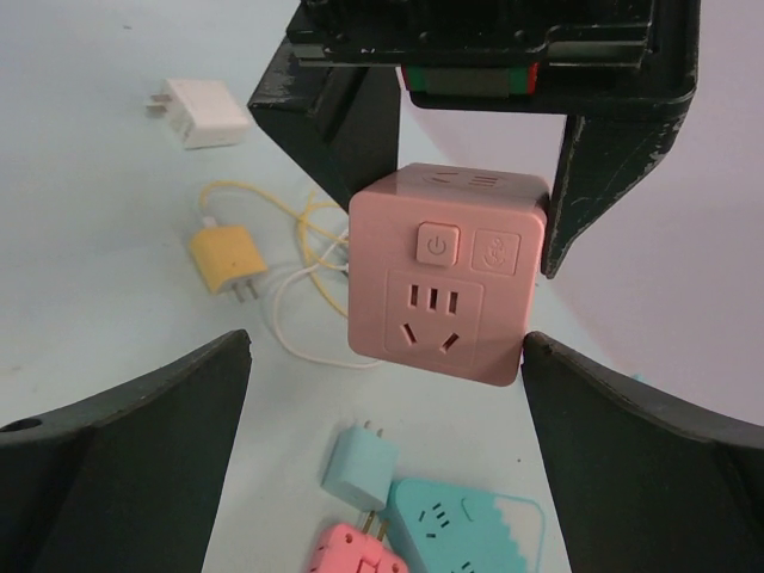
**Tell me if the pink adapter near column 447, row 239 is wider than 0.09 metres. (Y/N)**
N

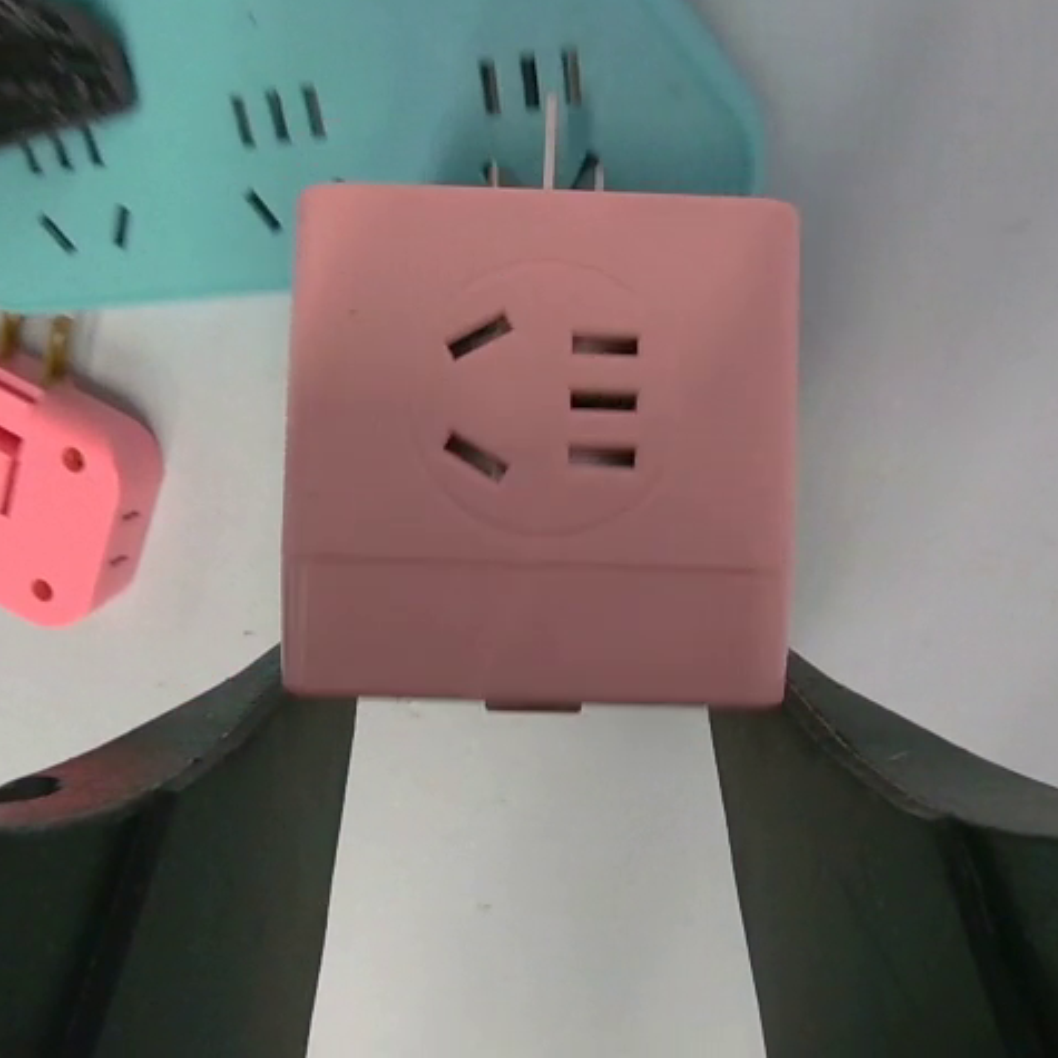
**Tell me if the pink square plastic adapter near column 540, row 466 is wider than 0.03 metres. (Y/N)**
Y

